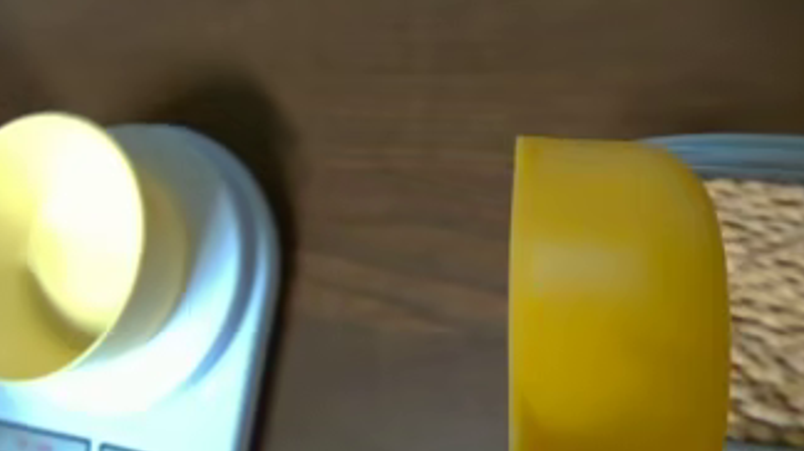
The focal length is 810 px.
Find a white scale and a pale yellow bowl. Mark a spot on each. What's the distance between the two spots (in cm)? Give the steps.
White scale: at (115, 439), depth ≈ 39.1 cm
Pale yellow bowl: at (53, 253), depth ≈ 39.2 cm
Difference in the image plane ≈ 9.6 cm
Depth difference = 39.2 − 39.1 = 0.1 cm
Total distance = √(difference in the image plane² + depth difference²) = √(9.6² + 0.1²) = 9.6 cm
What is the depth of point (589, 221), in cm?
11.1
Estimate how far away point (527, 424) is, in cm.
10.6
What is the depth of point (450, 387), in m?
0.374
